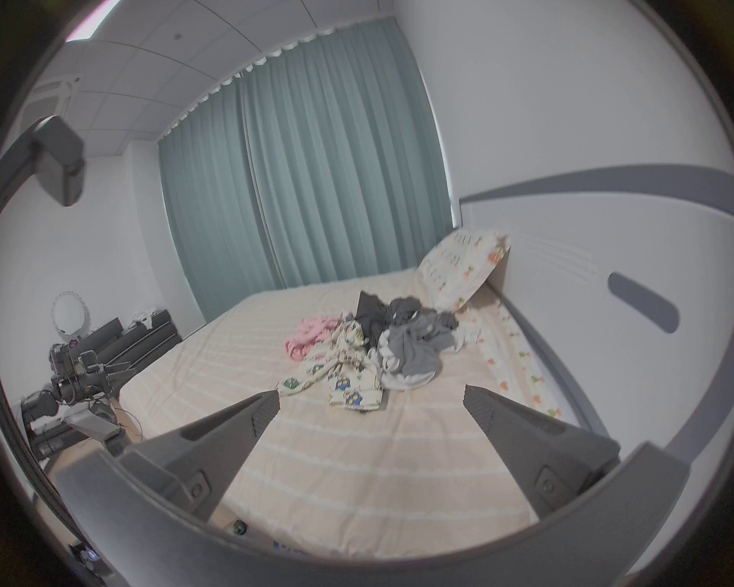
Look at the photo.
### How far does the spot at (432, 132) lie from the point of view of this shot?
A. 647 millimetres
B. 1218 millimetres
B

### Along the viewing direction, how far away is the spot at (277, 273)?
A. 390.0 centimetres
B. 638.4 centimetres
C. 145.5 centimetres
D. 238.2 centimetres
C

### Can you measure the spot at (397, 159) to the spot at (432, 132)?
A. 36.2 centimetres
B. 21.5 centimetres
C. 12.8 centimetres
A

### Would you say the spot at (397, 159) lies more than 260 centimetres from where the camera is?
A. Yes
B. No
B

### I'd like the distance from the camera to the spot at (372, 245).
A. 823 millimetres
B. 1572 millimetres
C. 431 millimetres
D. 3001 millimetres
B

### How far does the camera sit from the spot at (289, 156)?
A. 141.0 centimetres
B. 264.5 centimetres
A

